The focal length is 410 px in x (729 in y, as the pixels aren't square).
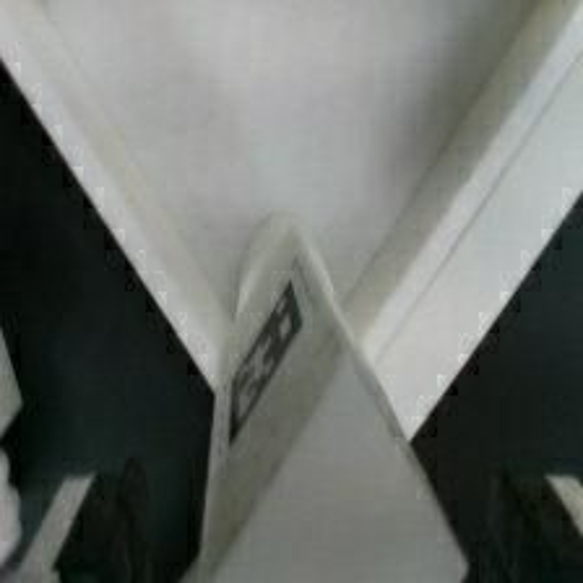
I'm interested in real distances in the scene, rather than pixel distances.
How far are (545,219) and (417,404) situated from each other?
0.052 meters

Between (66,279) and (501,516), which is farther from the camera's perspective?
(66,279)

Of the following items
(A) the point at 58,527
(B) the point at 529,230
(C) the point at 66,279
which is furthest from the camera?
(C) the point at 66,279

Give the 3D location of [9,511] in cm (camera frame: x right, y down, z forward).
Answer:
(-10.0, 4.4, 14.3)

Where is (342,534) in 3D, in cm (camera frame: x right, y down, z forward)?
(0.7, 2.1, 6.3)

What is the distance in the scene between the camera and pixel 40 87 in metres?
0.117

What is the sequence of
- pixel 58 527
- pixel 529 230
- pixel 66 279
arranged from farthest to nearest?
pixel 66 279 → pixel 529 230 → pixel 58 527

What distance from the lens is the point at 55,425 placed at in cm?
16.4

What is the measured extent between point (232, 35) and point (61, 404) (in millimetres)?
105

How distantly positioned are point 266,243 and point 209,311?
24 millimetres

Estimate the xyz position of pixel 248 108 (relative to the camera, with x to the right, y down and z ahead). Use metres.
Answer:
(-0.017, -0.036, 0.146)

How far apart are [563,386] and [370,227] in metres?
0.095

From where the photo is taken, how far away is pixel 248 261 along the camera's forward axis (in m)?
0.144

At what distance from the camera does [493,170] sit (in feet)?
0.425

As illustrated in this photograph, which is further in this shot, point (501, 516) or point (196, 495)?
point (196, 495)

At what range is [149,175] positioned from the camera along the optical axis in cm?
14.8

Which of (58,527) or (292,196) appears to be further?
(292,196)

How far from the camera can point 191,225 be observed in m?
0.152

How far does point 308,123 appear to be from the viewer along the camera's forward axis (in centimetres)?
14.8

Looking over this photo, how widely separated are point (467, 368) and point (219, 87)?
4.60 inches

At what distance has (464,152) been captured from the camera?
0.139 m

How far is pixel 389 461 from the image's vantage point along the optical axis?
6.2 cm
